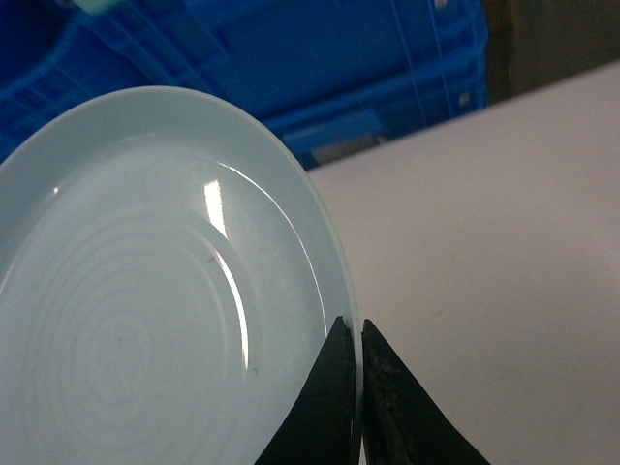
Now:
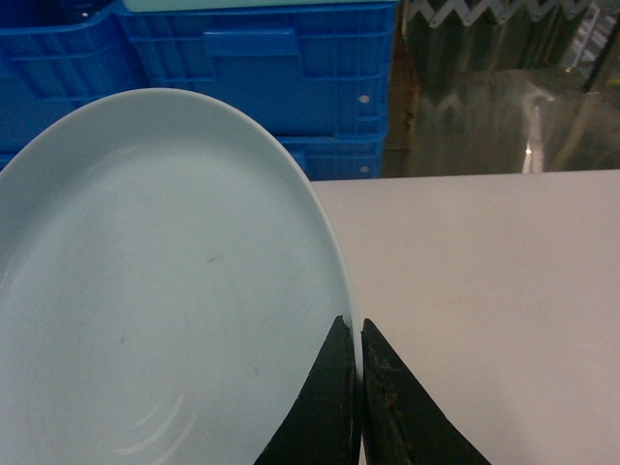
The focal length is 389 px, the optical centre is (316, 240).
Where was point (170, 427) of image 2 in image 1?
moved
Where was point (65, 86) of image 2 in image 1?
hidden
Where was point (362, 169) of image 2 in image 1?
[462, 98]
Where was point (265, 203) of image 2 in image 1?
moved
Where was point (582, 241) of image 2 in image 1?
out of view
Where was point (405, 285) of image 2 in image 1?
[580, 276]
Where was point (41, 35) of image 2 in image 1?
[19, 90]
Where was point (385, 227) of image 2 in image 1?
[520, 184]
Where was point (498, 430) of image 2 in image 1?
out of view
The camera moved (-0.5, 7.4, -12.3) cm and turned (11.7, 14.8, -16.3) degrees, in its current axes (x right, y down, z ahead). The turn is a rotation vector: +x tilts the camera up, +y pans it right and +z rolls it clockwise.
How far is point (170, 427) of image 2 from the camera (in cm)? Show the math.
Same point in image 1: it moved, so can't triangulate
Depth ~ 11.8 cm
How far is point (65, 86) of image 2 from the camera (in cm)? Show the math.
Same point in image 1: hidden, so can't triangulate
Depth ~ 45.5 cm
